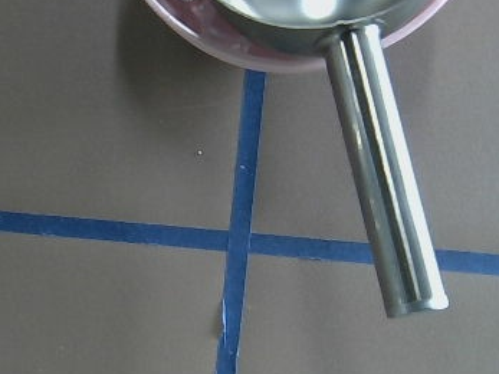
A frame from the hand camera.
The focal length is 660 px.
If someone accidentally deleted half the image and the handle at (373, 130) vanished, which half went, right or left?
=> Right
If the robot kept only the right half of the image, would the handle at (373, 130) still be visible?
=> Yes
